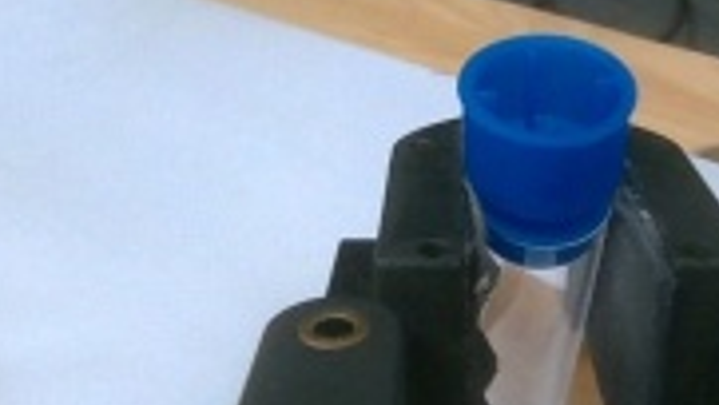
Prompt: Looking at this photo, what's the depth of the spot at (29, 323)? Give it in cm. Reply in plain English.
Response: The spot at (29, 323) appears at a camera distance of 36.5 cm.

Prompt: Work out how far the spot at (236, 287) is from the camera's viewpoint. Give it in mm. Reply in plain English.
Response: Seen from the camera, the spot at (236, 287) lies at a depth of 360 mm.

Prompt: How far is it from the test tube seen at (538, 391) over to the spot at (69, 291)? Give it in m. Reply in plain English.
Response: The test tube seen at (538, 391) and the spot at (69, 291) are 0.317 m apart.

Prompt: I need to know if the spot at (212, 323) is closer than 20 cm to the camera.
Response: nope

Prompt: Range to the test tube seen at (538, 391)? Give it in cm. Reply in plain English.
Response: The test tube seen at (538, 391) lies at roughly 8.9 cm from the camera.

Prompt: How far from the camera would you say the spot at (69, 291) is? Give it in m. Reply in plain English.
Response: Looking through the camera, the spot at (69, 291) is about 0.374 m away.

